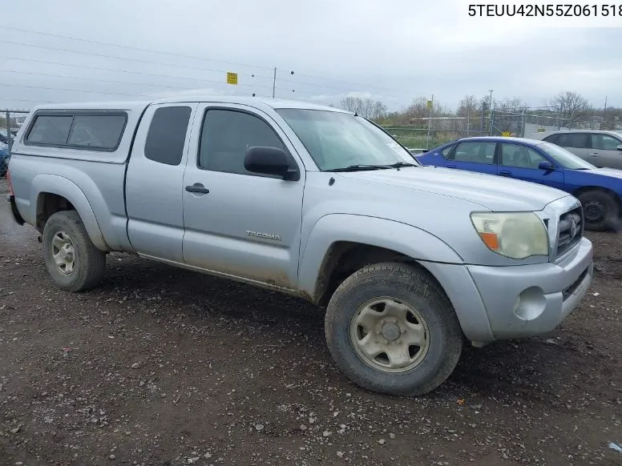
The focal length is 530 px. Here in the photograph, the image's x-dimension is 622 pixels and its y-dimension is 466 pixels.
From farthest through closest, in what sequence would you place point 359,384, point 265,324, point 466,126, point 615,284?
1. point 466,126
2. point 615,284
3. point 265,324
4. point 359,384

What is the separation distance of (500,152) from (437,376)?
22.5 ft

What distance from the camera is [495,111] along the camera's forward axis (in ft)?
71.5

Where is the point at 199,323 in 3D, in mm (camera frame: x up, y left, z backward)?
(-779, 957, -4494)

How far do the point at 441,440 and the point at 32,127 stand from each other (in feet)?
16.6

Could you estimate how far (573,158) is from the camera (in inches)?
364

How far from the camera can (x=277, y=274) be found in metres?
3.76

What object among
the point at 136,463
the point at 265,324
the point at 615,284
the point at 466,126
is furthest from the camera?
the point at 466,126

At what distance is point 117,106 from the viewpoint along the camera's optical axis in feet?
15.9

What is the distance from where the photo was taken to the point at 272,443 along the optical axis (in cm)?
282

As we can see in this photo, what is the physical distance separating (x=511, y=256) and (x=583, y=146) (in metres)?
10.9

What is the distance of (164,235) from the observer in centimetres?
434

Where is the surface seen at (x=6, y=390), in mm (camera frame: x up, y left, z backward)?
(-1000, 1932, -3321)

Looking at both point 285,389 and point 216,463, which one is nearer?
point 216,463

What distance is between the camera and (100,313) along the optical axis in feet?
15.4

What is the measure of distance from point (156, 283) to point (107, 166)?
1.45 m

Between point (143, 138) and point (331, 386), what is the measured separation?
2638mm

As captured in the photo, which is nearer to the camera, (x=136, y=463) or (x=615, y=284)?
(x=136, y=463)

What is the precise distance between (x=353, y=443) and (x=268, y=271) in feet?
4.60

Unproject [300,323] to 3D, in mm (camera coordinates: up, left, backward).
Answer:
(-782, 87, -4564)

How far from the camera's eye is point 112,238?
186 inches

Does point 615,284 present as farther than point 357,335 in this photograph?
Yes

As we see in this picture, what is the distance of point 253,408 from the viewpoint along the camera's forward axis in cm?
317
